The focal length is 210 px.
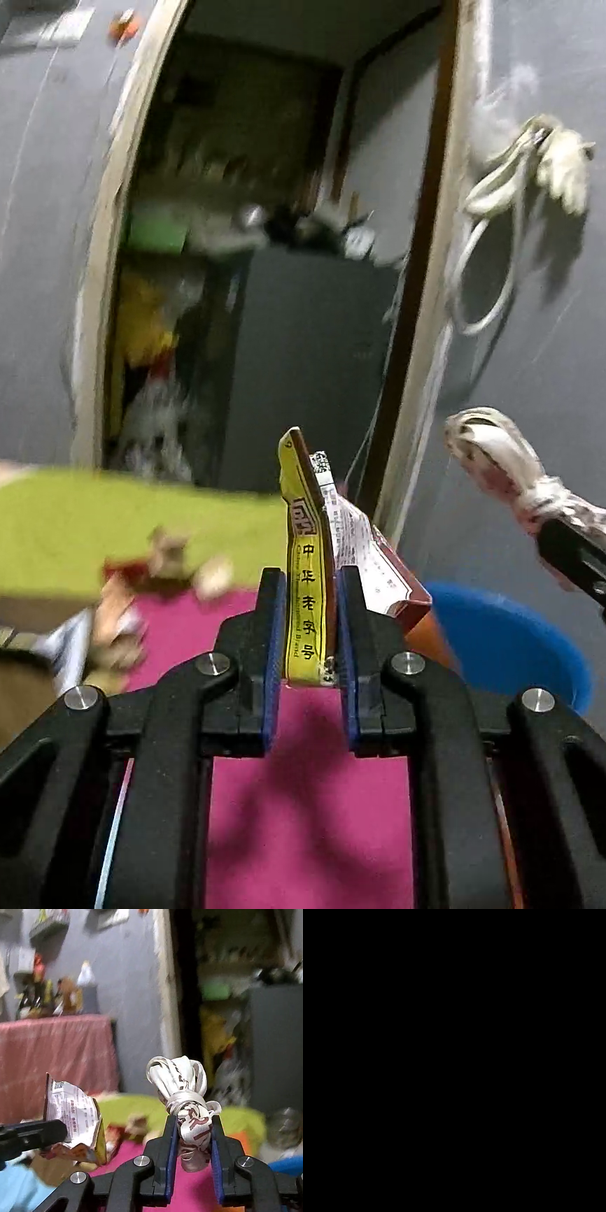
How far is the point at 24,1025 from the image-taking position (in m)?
0.46

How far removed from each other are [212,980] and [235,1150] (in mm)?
2011

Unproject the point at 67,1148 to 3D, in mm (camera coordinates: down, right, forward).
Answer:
(66, -68, 143)

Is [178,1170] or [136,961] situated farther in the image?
[136,961]

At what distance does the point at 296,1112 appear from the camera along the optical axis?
0.90 metres

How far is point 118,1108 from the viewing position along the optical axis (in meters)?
0.44

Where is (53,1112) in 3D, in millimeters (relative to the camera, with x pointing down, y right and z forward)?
(39, -79, 147)

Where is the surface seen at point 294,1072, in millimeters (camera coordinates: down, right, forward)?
(60, 778, 940)

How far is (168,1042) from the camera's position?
82.8 cm

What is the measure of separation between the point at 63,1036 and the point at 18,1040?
0.17 meters

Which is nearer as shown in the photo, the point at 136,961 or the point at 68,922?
the point at 136,961

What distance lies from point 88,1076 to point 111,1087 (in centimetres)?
14.0

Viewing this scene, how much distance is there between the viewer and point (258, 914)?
1.51 meters

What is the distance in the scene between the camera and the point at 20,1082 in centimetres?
44.8

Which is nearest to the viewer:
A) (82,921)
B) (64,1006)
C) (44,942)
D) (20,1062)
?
(20,1062)

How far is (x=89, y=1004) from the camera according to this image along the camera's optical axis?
2.501 feet

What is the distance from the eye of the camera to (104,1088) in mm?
761

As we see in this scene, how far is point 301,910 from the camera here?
88.6 centimetres

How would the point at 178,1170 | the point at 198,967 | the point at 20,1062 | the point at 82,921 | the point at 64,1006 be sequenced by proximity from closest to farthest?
the point at 178,1170
the point at 20,1062
the point at 64,1006
the point at 82,921
the point at 198,967

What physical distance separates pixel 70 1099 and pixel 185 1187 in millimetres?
145

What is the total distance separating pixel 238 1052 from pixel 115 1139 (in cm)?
151.0

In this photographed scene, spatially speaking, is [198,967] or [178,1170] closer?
[178,1170]

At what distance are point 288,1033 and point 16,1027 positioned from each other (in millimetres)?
1174
